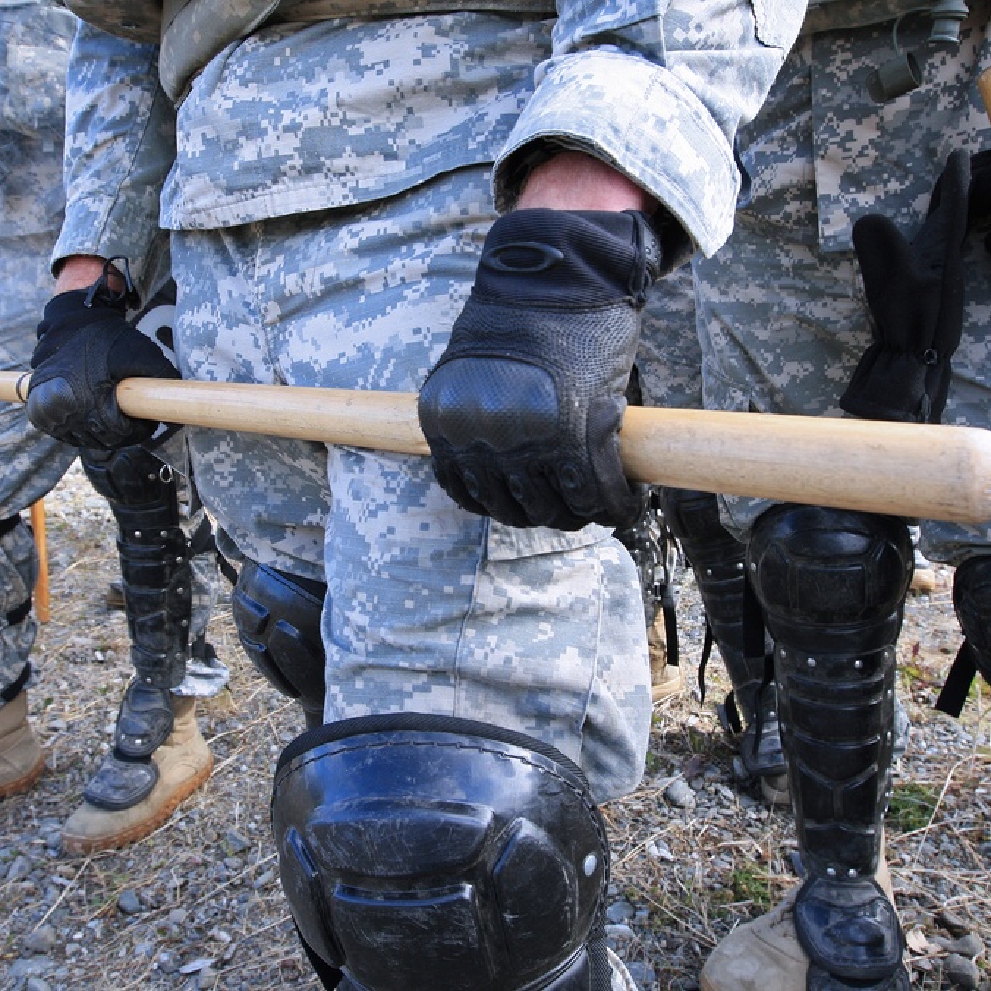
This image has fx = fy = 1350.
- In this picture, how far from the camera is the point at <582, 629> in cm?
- About 89.4cm.
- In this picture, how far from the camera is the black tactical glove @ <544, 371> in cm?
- About 77.1cm.
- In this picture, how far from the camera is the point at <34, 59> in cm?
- About 179.7cm.
